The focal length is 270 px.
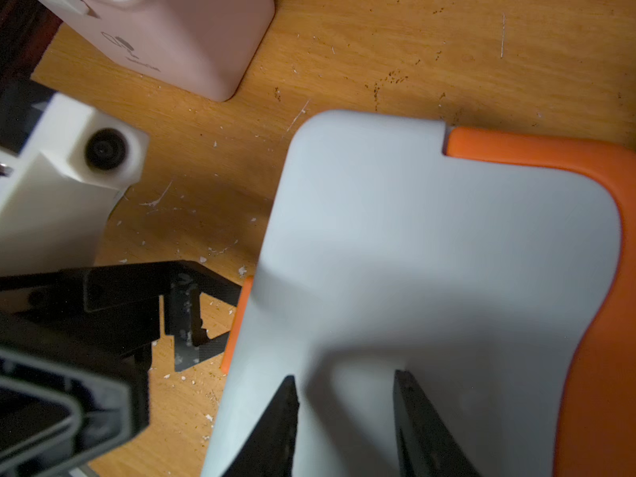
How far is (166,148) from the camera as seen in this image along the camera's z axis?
1.160 feet

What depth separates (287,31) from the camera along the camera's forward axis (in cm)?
33.9

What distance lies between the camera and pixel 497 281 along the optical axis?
0.090m

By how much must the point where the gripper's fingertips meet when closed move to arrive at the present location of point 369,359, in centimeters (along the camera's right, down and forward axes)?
(1.0, -0.8, 0.3)

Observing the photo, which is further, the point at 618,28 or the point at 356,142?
the point at 618,28

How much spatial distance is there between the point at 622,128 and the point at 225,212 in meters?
0.397

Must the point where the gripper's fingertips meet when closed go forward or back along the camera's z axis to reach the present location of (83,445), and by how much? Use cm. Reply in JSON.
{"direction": "back", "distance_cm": 1.9}

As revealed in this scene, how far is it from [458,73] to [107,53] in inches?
16.96

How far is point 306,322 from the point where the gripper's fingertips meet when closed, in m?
0.026

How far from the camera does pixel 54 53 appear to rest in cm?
44.9

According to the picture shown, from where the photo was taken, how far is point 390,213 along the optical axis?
0.348 ft

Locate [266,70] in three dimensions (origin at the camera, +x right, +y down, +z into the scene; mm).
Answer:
(-62, -195, 336)

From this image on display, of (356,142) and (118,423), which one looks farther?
(356,142)

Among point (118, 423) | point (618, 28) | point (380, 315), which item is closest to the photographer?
point (118, 423)

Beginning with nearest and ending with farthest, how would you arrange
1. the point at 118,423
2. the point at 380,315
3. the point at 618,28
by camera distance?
the point at 118,423 → the point at 380,315 → the point at 618,28

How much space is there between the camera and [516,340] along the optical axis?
0.085 meters

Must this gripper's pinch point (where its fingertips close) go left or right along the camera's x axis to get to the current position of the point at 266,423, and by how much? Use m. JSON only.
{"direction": "left", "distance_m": 0.023}

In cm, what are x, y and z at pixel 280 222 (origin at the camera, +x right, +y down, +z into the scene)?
(-1.6, -0.7, 12.2)

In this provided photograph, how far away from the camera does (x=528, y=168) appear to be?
0.094 meters

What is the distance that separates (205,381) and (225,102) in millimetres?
298

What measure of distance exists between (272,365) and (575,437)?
103 millimetres

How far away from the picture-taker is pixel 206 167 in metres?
0.332

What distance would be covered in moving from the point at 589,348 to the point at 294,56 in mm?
366

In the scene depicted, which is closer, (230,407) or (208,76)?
(230,407)

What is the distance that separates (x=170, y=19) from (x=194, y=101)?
0.379 feet

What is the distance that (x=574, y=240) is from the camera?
0.282 ft

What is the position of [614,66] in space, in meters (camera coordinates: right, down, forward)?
(0.283, -0.153, 0.228)
